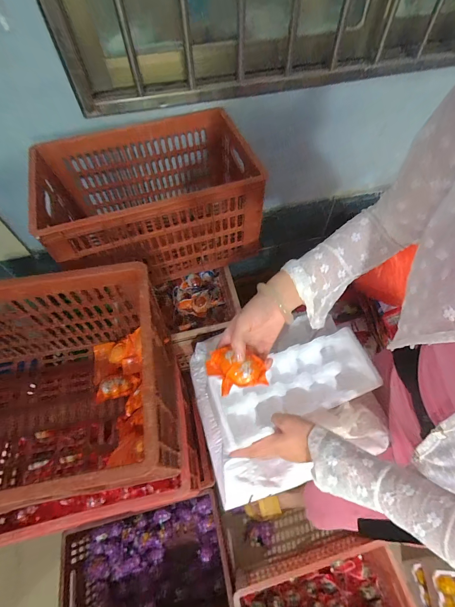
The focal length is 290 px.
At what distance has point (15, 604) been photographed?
0.915m

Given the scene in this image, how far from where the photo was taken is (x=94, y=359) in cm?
63.5

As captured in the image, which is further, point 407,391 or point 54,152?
point 54,152

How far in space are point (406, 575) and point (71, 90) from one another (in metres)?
1.719

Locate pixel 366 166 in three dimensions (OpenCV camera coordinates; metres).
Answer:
(0.494, -0.487, 1.032)

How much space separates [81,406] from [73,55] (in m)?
0.733

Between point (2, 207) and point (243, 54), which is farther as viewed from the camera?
point (2, 207)

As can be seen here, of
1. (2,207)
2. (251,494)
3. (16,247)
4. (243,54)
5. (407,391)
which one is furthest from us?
(16,247)

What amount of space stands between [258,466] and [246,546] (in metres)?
0.768

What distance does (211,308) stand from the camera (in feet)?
2.733

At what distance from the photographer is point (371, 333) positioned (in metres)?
1.176

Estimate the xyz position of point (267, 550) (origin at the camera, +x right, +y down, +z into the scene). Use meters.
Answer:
(0.141, 0.878, 1.031)

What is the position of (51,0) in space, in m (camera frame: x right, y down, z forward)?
(-0.323, -0.557, 0.532)

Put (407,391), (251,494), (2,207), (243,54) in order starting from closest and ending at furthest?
(407,391)
(251,494)
(243,54)
(2,207)

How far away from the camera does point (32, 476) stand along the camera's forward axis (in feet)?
1.690

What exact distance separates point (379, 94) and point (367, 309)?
71.1 cm

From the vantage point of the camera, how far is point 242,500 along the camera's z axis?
504 millimetres

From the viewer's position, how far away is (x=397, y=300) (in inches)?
44.40

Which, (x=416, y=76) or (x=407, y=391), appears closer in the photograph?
(x=407, y=391)

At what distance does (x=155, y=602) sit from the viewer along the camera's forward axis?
3.021ft

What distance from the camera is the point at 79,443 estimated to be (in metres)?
0.557

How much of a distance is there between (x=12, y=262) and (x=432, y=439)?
1.133 metres

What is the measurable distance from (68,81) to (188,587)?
1449mm
